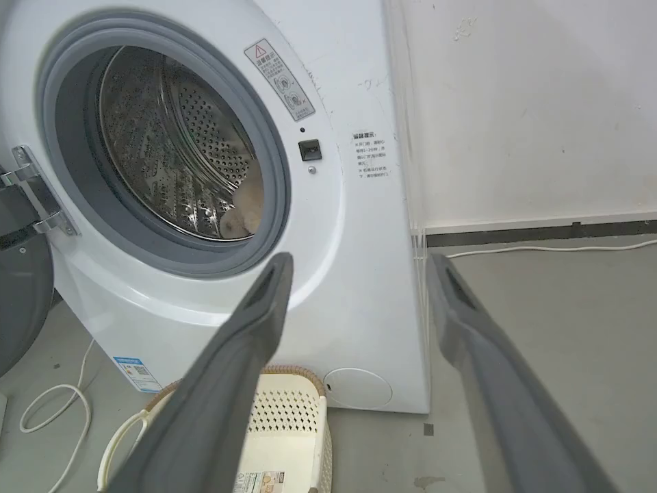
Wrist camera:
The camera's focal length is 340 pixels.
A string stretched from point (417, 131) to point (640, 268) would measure 61 cm.
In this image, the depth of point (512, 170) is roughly 81 cm.
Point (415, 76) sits 75 cm from the camera.
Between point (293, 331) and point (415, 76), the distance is 62 cm.
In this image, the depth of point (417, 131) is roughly 81 cm.
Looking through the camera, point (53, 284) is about 53 cm away.
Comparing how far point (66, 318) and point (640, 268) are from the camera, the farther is point (66, 318).
